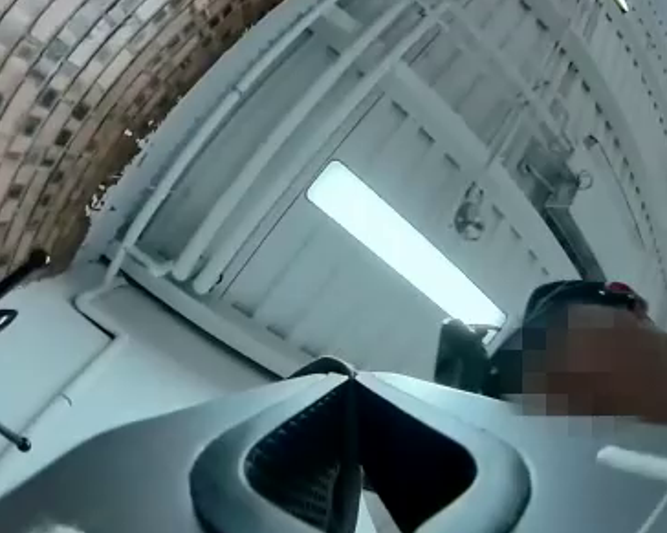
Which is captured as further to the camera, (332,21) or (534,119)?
(534,119)

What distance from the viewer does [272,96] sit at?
4.345ft

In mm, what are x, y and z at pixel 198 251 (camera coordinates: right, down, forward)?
(-584, -57, 1135)

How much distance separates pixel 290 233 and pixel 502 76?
6.099 feet

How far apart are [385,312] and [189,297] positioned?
109.6 centimetres

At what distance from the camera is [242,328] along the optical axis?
1.355m

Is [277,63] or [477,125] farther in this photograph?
[477,125]

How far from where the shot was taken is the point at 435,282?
3.908 ft

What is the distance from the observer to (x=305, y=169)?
4.674 feet

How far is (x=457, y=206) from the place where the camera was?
163.4 centimetres

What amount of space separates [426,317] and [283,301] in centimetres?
91.2

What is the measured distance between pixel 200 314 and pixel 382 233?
0.928 meters

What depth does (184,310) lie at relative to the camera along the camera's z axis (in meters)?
1.247

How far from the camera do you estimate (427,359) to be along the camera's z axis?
180.4cm

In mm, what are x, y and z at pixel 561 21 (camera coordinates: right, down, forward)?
(2114, -2250, 1493)

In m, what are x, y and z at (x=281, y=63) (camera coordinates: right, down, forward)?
(-0.304, -1.125, 1.291)

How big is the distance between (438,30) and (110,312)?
2.428 meters

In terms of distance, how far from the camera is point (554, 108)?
1.651m

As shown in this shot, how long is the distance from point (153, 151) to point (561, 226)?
255.5 centimetres

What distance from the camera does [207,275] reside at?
1158 mm

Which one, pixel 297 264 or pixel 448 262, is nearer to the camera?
pixel 448 262
